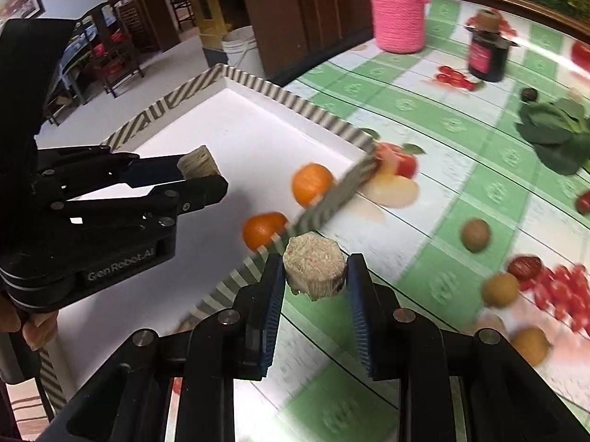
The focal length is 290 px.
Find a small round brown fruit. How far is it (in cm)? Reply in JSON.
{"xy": [476, 232], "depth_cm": 16.9}
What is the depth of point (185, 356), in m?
0.064
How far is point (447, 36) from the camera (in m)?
0.405
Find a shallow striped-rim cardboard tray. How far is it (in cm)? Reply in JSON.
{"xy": [155, 117], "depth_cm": 28.2}
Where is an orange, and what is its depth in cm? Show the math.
Pixel: (312, 181)
Edges: (293, 195), (328, 169)
Apparent span = sqrt((328 - 293)**2 + (195 - 169)**2) = 44 px
Actual span ~ 3.1 cm
Distance from the camera = focal length * actual span / apparent span = 290 * 3.1 / 44 = 20.4 cm
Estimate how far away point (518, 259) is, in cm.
15.4
